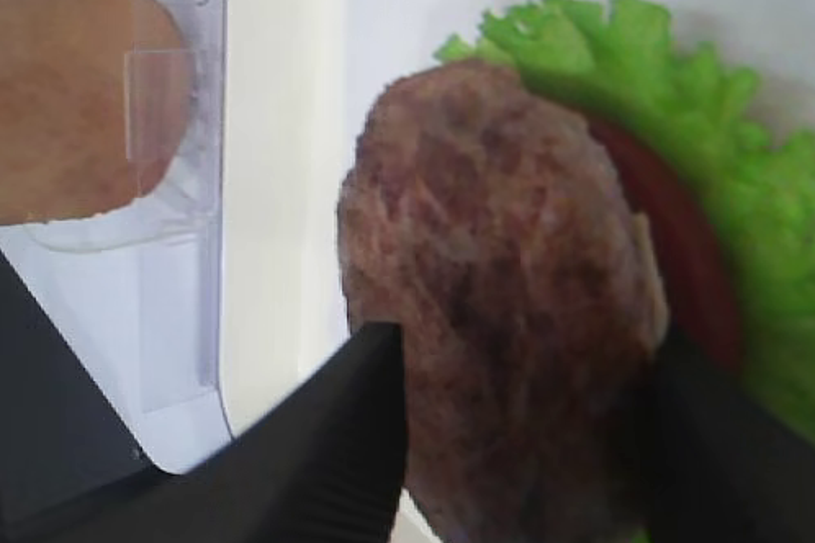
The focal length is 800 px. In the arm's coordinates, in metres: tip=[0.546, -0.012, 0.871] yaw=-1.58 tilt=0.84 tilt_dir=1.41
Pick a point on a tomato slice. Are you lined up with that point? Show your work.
Tomato slice: at (693, 265)
Where the gripper would land if it went straight down: (522, 363)
Offset right in the image ~ 0.014 m
Offset up in the image ~ 0.015 m
Image right, in the arm's axes = (cos(yaw), sin(yaw)) = (cos(-1.58), sin(-1.58)) = (-0.009, -1.000)
Image up, in the arm's axes = (-sin(yaw), cos(yaw)) = (1.000, -0.009)
Move = offset right * image right + offset up * image up = 0.014 * (-0.009, -1.000) + 0.015 * (1.000, -0.009) = (0.015, -0.014) m
New position = tip + move = (0.546, -0.012) + (0.015, -0.014) = (0.561, -0.026) m
Distance to move = sqrt(0.015**2 + (-0.014)**2) = 0.021 m
Lined up (within 0.02 m)? 0.021 >= 0.02, so no
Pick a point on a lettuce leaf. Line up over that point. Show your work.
Lettuce leaf: at (609, 61)
Where the gripper would land if it went straight down: (522, 363)
Offset right in the image ~ -0.008 m, ignoring height (the point only appears right of the landing spot because of the viewpoint)
Offset up in the image ~ 0.044 m
Image right, in the arm's axes = (cos(yaw), sin(yaw)) = (cos(-1.58), sin(-1.58)) = (-0.009, -1.000)
Image up, in the arm's axes = (-sin(yaw), cos(yaw)) = (1.000, -0.009)
Move = offset right * image right + offset up * image up = -0.008 * (-0.009, -1.000) + 0.044 * (1.000, -0.009) = (0.044, 0.008) m
New position = tip + move = (0.546, -0.012) + (0.044, 0.008) = (0.590, -0.004) m
Distance to move = sqrt(0.044**2 + 0.008**2) = 0.045 m
Lined up already (within 0.02 m)? 0.045 >= 0.02, so no
